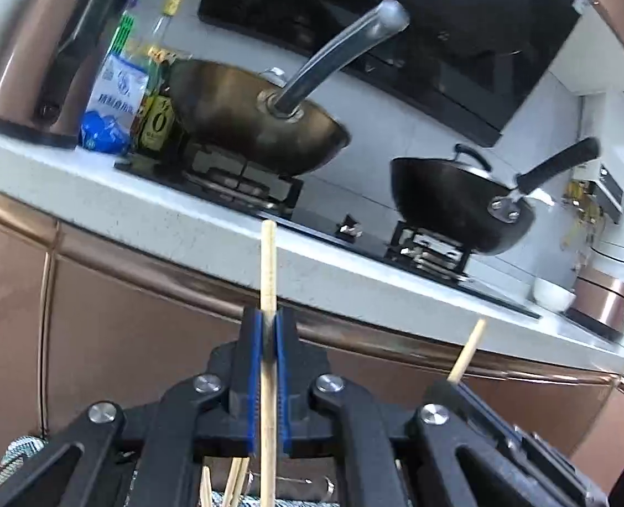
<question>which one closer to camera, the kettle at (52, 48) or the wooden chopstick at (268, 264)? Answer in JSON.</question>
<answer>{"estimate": "wooden chopstick"}</answer>
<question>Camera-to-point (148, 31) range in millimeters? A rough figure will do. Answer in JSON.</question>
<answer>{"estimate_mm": 479}</answer>
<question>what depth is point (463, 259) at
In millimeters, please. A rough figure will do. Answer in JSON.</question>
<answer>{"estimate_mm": 638}</answer>
